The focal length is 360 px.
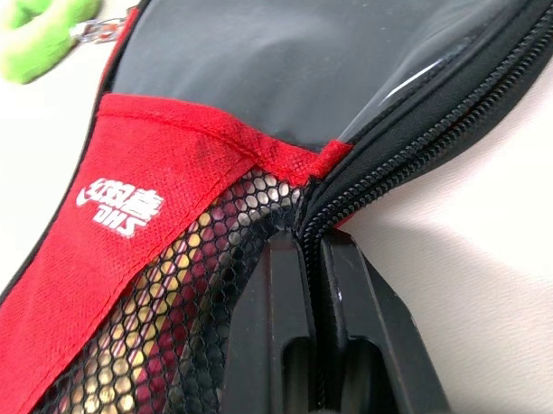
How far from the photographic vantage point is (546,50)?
0.083 m

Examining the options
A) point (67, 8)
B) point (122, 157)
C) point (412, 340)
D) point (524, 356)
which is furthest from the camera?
point (67, 8)

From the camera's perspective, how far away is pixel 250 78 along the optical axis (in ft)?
0.388

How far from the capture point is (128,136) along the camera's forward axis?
0.122 m

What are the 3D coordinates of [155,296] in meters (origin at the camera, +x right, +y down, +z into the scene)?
(-0.033, 0.024, 0.095)

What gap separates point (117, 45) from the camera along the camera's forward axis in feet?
0.545

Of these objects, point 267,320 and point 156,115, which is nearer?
point 267,320

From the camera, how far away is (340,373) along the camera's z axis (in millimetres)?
63

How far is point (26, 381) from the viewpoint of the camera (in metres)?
0.103

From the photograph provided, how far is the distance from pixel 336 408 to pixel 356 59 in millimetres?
94

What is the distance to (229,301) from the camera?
0.300 feet

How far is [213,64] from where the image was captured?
13.0 centimetres

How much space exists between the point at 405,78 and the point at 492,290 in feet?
0.190

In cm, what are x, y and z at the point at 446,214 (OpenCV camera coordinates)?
(4.7, 0.2, 9.8)

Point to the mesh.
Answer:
[195, 289]

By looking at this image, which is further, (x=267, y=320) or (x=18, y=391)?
(x=18, y=391)

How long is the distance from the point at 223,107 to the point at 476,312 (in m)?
0.094

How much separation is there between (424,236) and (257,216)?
1.83 inches
